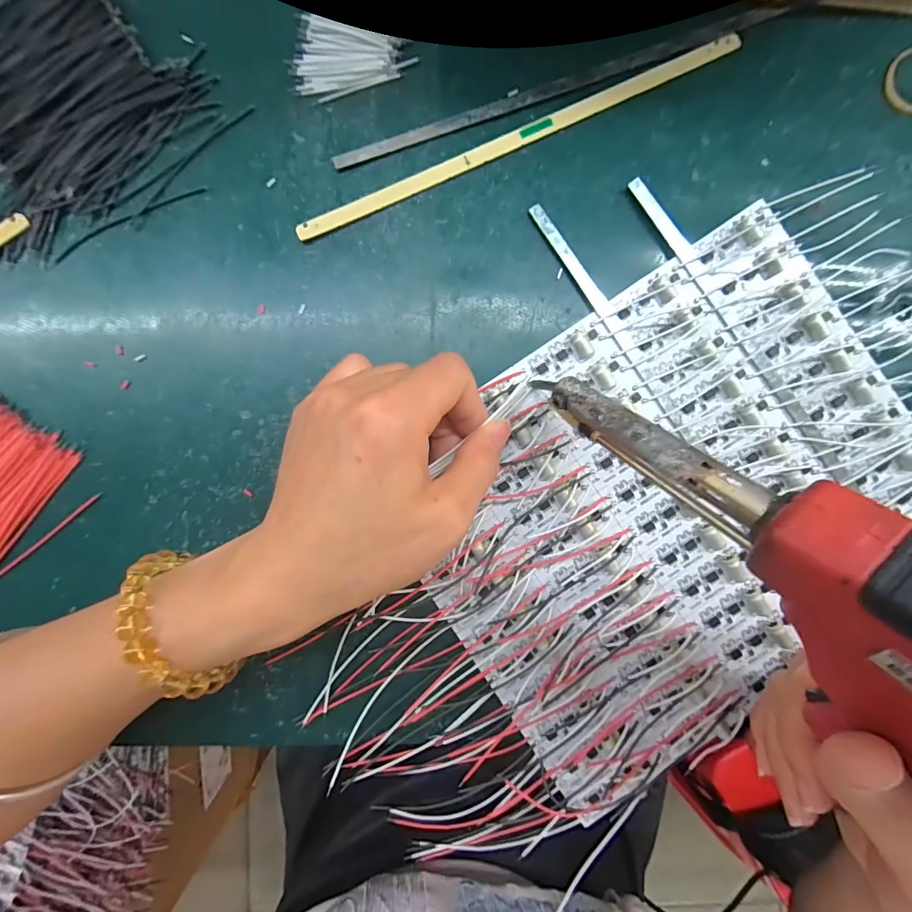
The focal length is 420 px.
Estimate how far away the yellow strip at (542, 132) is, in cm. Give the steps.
Edge pixels: (295, 236), (741, 39)
Physical size ≈ 23.1 cm
Size in the image = √((741 - 295)² + (236 - 39)²) = 488 px
Distance = focal length × physical size / size in the image = 420 × 23.1 / 488 = 19.9 cm
